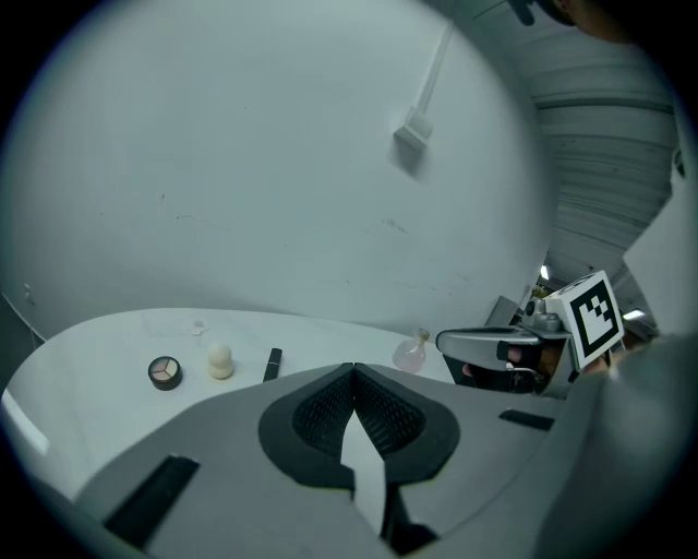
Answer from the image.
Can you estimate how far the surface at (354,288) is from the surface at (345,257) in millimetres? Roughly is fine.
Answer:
100 mm.
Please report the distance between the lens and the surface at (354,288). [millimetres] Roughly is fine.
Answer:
473 mm.
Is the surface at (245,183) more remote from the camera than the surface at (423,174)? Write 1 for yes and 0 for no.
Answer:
0
